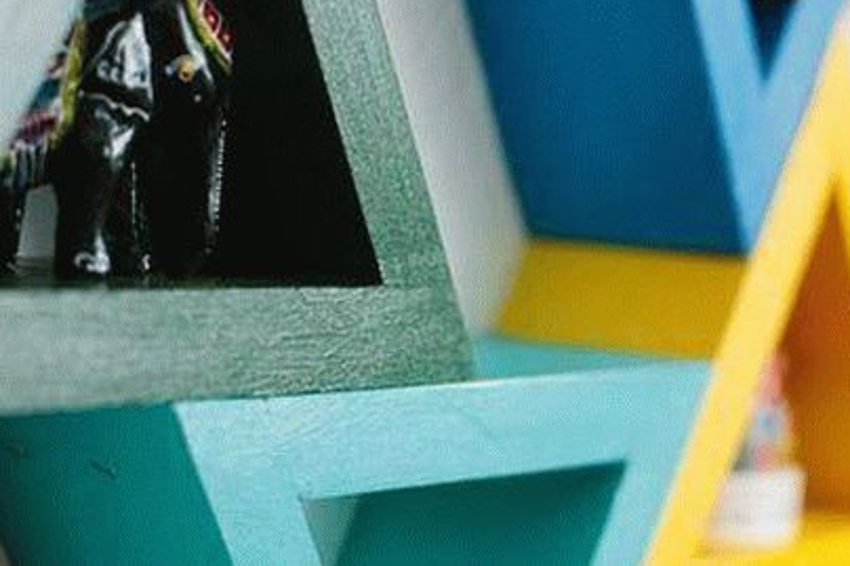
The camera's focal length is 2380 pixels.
| object width the small white object at pixel (758, 510) | 5.1 cm |
| the small white object at pixel (758, 510) camera depth | 106.4 cm |
